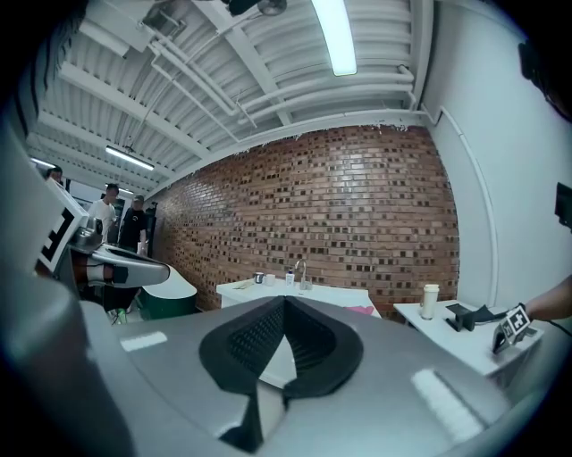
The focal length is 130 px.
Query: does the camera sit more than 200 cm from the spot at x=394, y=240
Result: No.
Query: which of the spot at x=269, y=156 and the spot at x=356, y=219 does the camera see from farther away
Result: The spot at x=269, y=156.
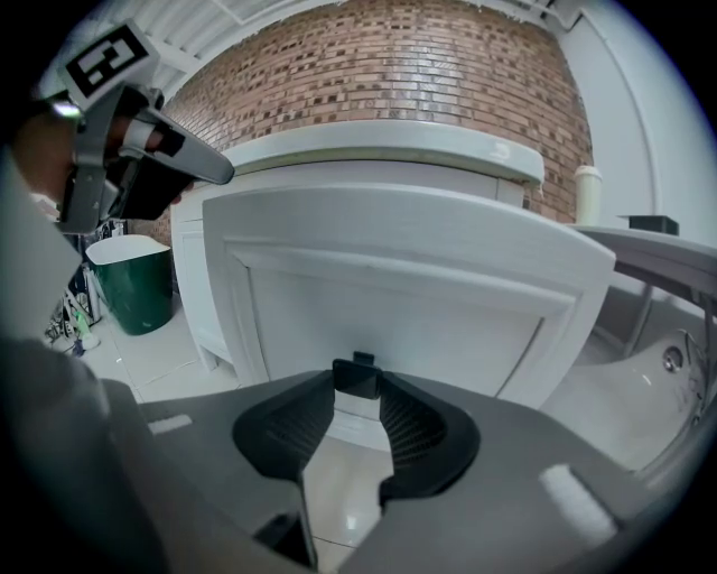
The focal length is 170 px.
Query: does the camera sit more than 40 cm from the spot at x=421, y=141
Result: No.
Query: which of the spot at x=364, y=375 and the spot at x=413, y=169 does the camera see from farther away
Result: The spot at x=413, y=169.
